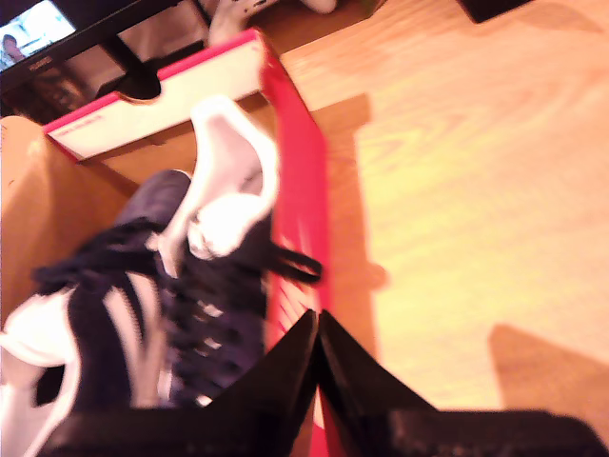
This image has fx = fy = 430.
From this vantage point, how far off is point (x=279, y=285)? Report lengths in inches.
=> Looks like 8.8 inches.
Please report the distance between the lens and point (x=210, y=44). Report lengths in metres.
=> I'd say 0.514 metres.
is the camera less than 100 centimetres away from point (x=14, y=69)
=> Yes.
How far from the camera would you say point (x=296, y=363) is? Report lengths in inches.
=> Estimated at 3.8 inches.
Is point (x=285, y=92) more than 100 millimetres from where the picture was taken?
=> Yes.
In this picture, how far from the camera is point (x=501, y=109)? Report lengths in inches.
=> Point (x=501, y=109) sits about 12.4 inches away.
